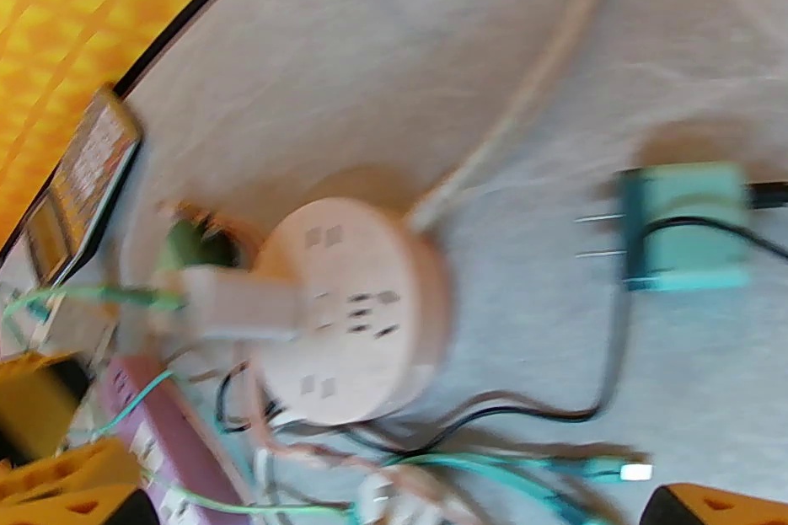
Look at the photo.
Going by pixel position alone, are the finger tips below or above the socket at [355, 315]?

below

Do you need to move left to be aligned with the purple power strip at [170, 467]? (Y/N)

Y

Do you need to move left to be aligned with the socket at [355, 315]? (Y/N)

Y

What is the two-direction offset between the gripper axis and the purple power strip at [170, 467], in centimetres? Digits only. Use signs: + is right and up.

-13.2, -18.3

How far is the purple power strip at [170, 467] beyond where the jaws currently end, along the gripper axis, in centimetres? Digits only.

14.7

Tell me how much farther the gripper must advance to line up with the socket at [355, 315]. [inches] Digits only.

5.3

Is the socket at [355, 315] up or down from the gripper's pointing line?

down

